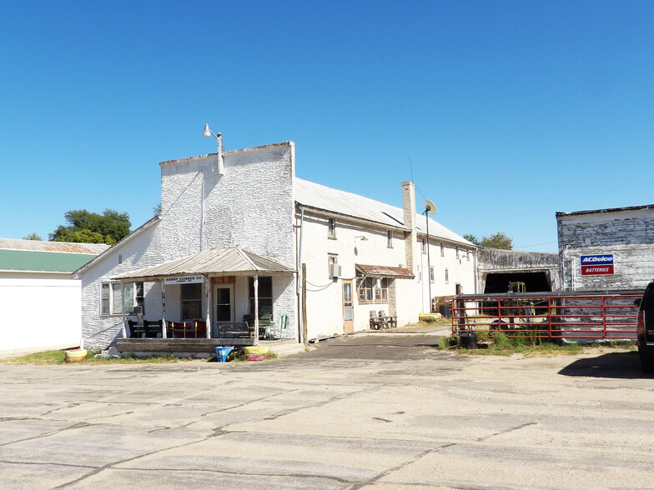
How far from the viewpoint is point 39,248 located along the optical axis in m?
39.3

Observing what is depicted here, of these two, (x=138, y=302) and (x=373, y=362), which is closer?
(x=373, y=362)

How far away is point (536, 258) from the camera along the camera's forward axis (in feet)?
141

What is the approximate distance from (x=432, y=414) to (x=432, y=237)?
27037mm

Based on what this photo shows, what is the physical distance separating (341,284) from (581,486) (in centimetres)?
2015

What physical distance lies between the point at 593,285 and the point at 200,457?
15.6 m

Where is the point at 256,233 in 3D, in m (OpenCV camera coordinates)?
(-2.78, -0.44, 23.84)

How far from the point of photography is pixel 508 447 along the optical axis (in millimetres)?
7215

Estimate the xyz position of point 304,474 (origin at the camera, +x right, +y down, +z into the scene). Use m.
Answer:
(-0.23, 2.41, 6.33)

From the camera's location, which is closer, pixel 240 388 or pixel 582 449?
pixel 582 449

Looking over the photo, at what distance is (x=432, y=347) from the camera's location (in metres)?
20.1

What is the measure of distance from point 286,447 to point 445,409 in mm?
3336

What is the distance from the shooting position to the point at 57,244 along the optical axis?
136 feet

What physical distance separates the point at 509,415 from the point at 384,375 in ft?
18.3

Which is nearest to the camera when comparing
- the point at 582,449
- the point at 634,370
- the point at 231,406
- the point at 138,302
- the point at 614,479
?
the point at 614,479

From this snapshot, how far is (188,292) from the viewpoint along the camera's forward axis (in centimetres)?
2516

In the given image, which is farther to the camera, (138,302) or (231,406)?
(138,302)

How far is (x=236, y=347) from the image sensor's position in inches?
807

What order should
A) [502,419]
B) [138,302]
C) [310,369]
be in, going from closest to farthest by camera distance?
1. [502,419]
2. [310,369]
3. [138,302]

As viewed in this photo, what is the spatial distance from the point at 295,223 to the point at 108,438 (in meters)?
14.9

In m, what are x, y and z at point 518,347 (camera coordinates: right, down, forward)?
(5.87, 3.16, 18.53)

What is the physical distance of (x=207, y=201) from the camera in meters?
25.2

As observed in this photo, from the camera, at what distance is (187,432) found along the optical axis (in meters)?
8.85
